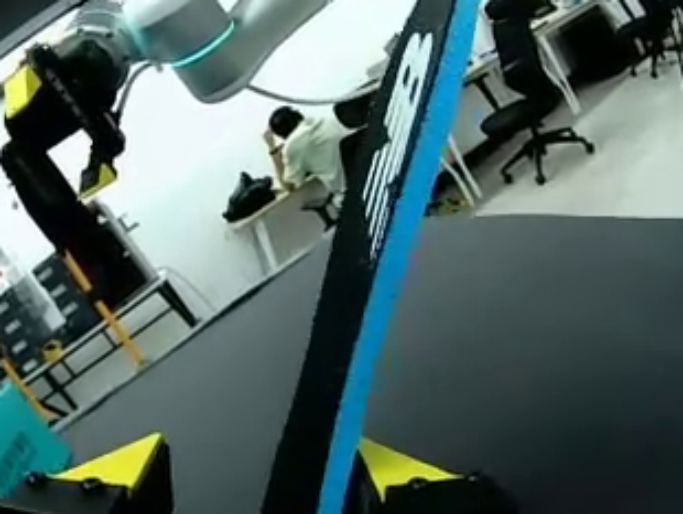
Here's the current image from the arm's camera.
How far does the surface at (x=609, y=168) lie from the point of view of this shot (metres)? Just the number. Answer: 2.291
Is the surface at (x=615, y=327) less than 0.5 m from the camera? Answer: yes
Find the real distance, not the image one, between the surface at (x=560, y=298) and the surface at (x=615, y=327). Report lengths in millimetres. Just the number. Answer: 69
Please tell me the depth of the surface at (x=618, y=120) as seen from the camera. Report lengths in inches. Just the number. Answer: 109.6
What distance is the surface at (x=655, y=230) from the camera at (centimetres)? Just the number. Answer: 33.1
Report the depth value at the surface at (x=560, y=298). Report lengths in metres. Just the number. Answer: 0.343
